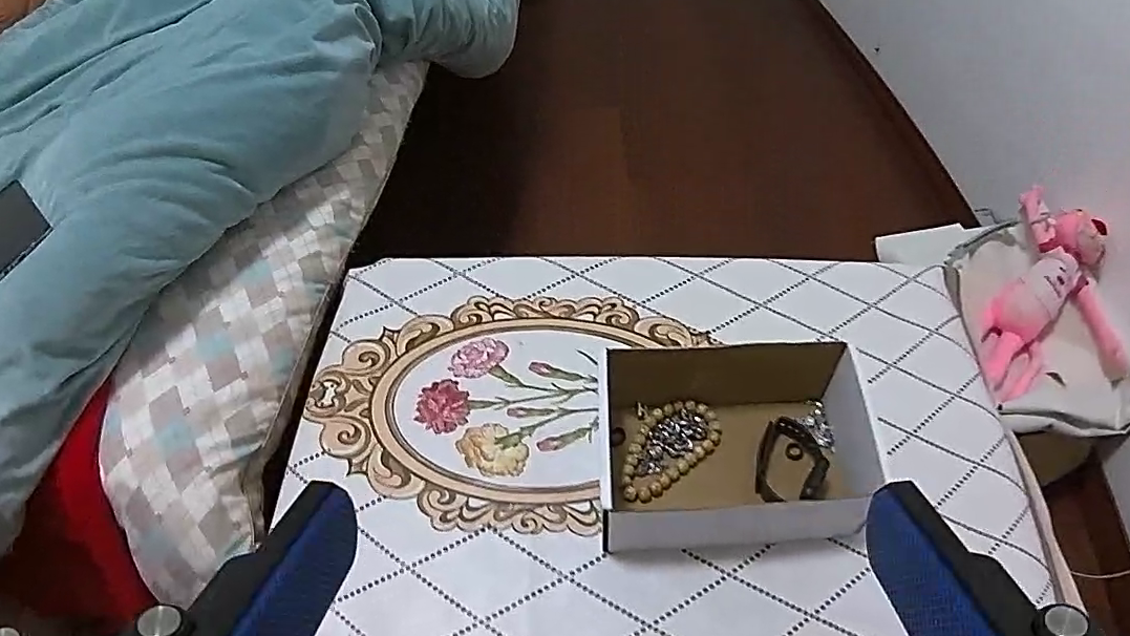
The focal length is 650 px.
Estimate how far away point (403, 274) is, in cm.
56.6
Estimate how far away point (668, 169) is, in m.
1.40
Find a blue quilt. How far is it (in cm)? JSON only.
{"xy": [203, 63], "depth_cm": 51.8}
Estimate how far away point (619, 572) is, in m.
0.39
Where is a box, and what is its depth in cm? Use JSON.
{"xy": [750, 385], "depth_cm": 45.9}
